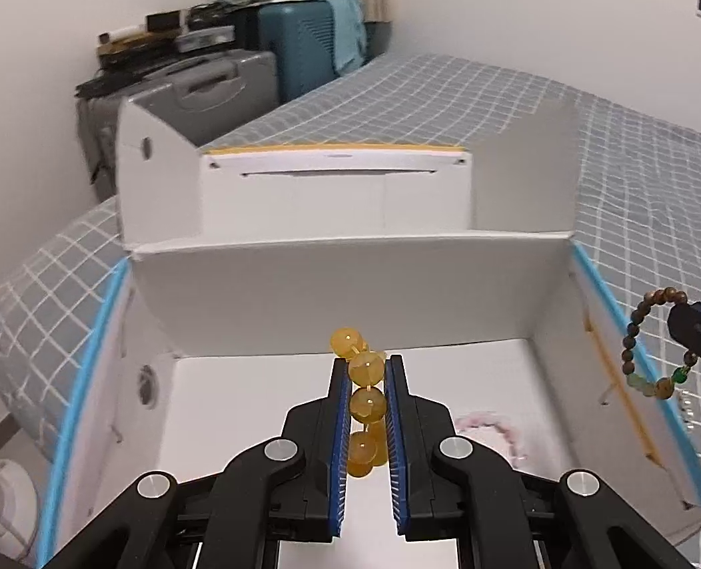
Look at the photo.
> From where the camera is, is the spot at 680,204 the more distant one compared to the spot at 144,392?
Yes
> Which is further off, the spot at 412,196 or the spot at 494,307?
That's the spot at 412,196.
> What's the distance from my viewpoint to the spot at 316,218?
About 0.494 metres.
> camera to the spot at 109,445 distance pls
I'd say 0.203 metres.
